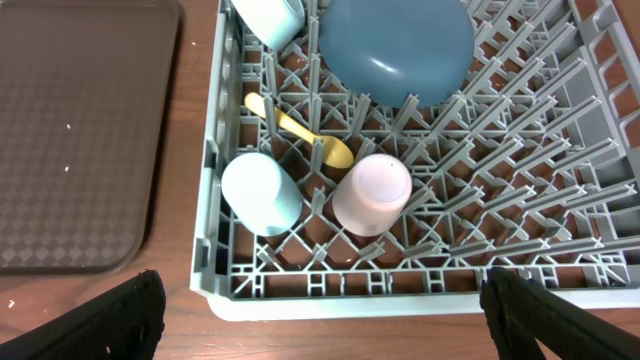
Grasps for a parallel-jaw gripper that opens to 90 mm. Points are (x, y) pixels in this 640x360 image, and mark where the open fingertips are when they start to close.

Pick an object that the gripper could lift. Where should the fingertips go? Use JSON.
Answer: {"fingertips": [[502, 189], [519, 208]]}

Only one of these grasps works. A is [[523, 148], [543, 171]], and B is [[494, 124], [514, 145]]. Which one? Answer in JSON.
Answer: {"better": "A", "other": "misses"}

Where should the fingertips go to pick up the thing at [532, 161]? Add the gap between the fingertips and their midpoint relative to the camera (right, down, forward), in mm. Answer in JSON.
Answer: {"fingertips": [[526, 145], [545, 169]], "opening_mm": 38, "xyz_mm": [282, -27, 414]}

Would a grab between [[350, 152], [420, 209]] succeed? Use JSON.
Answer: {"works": true}

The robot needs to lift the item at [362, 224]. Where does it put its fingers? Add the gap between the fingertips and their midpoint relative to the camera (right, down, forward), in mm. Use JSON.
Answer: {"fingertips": [[340, 171], [409, 220]], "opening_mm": 83, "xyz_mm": [56, 16, 322]}

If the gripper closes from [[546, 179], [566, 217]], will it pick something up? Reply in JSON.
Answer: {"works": true}

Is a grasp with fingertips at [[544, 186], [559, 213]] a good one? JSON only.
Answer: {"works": true}

